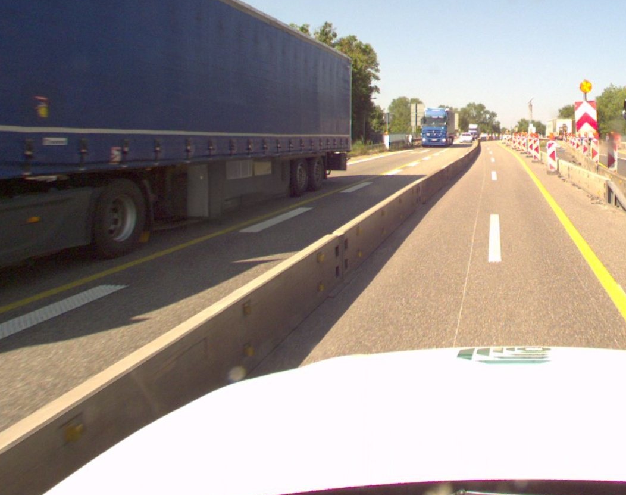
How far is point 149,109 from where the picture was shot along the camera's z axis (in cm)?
869

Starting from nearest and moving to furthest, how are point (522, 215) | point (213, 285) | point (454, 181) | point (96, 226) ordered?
point (213, 285) < point (96, 226) < point (522, 215) < point (454, 181)

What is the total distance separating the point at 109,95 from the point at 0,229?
190cm

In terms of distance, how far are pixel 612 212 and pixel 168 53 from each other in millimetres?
7880

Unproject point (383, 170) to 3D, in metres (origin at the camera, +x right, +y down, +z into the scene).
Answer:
(3.00, -3.11, 24.75)

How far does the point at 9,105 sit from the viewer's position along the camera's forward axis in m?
6.61

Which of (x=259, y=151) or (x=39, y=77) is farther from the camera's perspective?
(x=259, y=151)

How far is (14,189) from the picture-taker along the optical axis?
28.9ft

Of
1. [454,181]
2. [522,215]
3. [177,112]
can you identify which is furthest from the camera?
[454,181]

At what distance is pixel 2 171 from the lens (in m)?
6.69

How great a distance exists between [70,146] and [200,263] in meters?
1.89

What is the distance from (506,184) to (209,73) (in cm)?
976

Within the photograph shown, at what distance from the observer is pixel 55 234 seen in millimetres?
7404

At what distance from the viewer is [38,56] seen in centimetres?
687

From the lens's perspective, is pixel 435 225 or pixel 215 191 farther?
pixel 215 191

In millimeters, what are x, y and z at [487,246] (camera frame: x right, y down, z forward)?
(2306, 63, 7578)

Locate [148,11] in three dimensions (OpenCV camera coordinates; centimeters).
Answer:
(-215, -318, 846)

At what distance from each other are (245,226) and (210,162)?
120 cm

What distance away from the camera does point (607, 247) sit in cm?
700

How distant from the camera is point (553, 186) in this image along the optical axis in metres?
15.2

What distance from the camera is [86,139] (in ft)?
24.9

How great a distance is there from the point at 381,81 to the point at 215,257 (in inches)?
1835

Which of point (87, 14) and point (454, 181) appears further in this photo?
point (454, 181)
